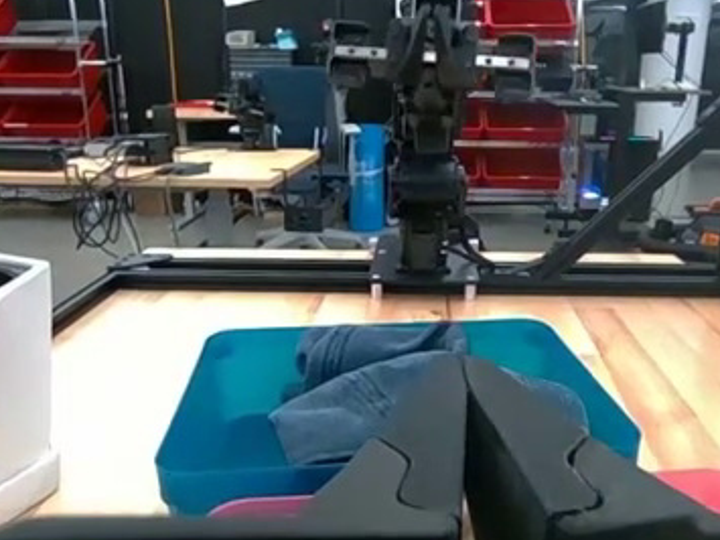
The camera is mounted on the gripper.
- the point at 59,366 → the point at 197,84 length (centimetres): 346.6
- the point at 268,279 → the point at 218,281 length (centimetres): 6.1
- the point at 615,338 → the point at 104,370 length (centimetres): 47.1
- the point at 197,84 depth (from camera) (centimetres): 379.8
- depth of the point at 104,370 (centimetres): 58.2
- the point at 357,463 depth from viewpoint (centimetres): 7.0
